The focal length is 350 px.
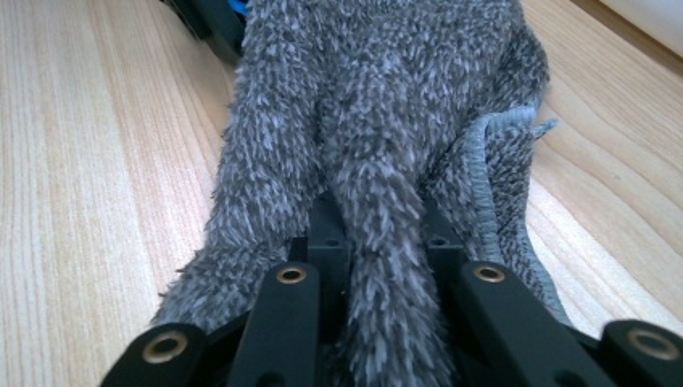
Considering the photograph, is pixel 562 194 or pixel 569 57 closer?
pixel 562 194

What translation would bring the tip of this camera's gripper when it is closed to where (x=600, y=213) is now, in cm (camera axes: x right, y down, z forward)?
(8.0, 0.0, 0.6)

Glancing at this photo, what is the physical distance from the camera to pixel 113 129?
13.8cm

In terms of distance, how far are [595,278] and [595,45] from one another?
0.361ft

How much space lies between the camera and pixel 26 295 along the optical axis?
0.356ft

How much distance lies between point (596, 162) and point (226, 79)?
0.491 feet

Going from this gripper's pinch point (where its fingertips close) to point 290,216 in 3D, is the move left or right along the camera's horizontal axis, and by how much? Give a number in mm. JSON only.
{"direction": "left", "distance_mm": 22}

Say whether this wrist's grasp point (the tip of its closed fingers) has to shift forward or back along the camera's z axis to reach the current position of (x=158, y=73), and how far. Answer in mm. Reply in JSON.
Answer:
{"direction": "forward", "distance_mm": 40}

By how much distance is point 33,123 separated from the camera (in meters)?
0.141

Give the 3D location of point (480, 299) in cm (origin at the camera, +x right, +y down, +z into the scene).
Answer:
(2.4, 1.8, 6.1)

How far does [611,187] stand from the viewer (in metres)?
0.123

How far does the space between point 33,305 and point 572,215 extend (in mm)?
176

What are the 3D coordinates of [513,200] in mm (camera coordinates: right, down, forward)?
(48, 2, 97)

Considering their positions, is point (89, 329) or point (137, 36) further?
point (137, 36)

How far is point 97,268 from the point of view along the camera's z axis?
4.42 inches

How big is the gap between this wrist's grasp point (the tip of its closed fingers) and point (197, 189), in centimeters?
6.2

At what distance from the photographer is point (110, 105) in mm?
144

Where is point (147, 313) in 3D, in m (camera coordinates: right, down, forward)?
(-0.059, 0.037, 0.106)

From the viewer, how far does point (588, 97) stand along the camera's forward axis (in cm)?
14.2

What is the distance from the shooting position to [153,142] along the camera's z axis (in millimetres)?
135

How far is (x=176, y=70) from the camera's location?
0.501 feet

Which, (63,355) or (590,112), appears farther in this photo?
(590,112)

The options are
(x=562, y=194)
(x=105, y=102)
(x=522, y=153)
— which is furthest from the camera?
(x=105, y=102)

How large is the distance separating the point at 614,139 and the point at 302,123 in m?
0.121

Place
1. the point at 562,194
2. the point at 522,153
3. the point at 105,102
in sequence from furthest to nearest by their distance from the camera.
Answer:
1. the point at 105,102
2. the point at 562,194
3. the point at 522,153

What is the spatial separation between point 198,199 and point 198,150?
0.021m

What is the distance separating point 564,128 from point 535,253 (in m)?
0.065
